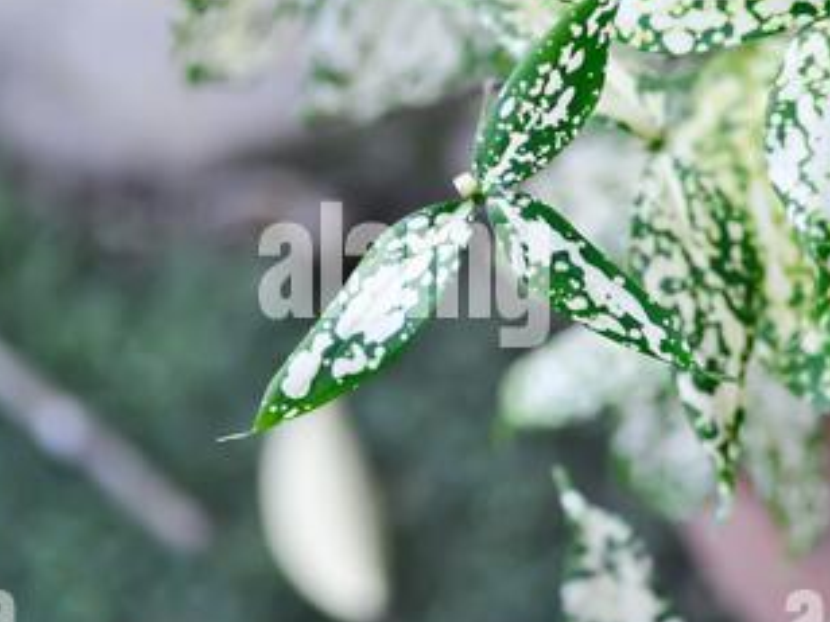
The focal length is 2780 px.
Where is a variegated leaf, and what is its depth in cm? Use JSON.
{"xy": [707, 246], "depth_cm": 61.1}
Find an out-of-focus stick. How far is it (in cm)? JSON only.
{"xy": [74, 434], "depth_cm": 103.6}
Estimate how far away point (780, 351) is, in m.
0.628
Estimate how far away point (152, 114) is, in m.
1.153
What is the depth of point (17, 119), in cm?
115.2
